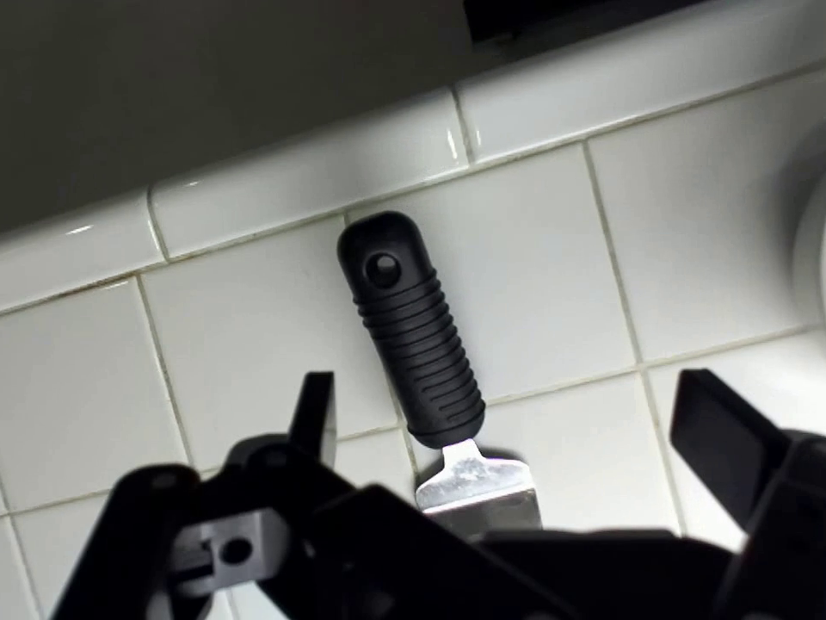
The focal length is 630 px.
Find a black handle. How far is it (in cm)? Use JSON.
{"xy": [380, 246], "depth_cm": 24.1}
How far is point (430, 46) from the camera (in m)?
1.208
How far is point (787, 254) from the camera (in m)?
0.266
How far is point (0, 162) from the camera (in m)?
1.390
